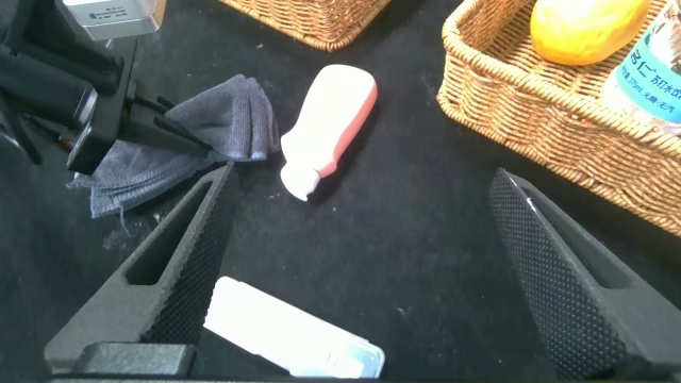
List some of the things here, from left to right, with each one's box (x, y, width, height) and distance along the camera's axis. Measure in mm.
1. pink bottle: [281, 65, 96, 136], 275 mm
2. wicker basket: [437, 0, 244, 236], 221 mm
3. clear plastic bottle: [600, 0, 81, 135], 208 mm

